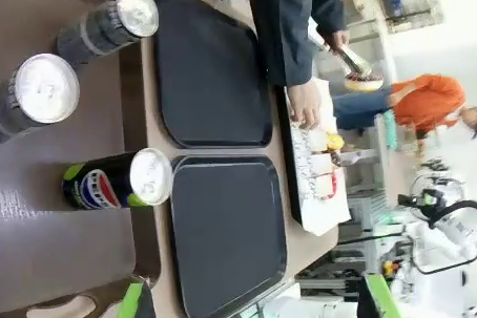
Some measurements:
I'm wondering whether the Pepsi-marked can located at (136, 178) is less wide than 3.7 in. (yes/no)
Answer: yes
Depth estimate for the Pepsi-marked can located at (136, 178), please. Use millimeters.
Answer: 313 mm
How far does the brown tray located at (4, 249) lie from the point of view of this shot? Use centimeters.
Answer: 30.6 cm
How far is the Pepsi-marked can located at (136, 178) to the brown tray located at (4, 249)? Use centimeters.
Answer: 15.2 cm
